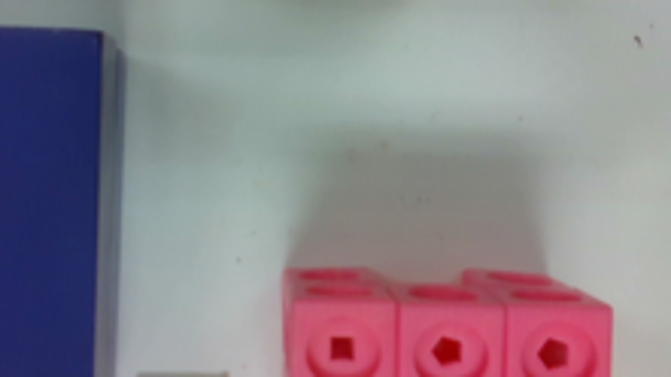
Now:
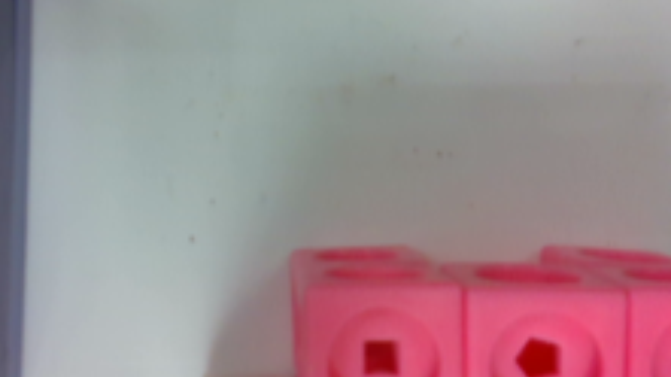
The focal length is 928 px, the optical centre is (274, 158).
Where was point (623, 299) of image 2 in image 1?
[503, 312]
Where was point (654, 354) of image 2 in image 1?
[523, 349]
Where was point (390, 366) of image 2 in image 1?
[348, 354]
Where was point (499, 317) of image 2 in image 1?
[420, 323]
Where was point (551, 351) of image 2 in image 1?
[456, 345]
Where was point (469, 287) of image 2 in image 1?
[401, 302]
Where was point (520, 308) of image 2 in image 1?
[434, 317]
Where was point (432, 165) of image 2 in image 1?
[389, 212]
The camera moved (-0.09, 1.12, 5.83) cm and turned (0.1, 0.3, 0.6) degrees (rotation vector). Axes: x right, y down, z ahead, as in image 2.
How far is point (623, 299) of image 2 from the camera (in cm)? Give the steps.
Match in image 1: (503, 312)
Lens distortion: small
Corrected for the turn = (503, 312) rotated by (-0.1, -0.3, -0.6) degrees = (500, 311)
Parallax in x = 500 - 623 = -123 px
Pixels from centre = 500 - 274 = 226 px
Depth = (focal length × move right - pixels from centre × move ahead) / parallax = (928 × (-0.09) - 226 × 5.83) / (-123) = (-83.52 - 1317.58) / (-123) = -1401.1 / (-123) = 11.4 cm
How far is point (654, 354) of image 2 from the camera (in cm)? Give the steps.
Match in image 1: (523, 349)
Lens distortion: small
Corrected for the turn = (523, 349) rotated by (-0.1, -0.3, -0.6) degrees = (520, 348)
Parallax in x = 520 - 654 = -134 px
Pixels from centre = 520 - 274 = 246 px
Depth = (focal length × move right - pixels from centre × move ahead) / parallax = (928 × (-0.09) - 246 × 5.83) / (-134) = (-83.52 - 1434.18) / (-134) = -1517.7 / (-134) = 11.3 cm
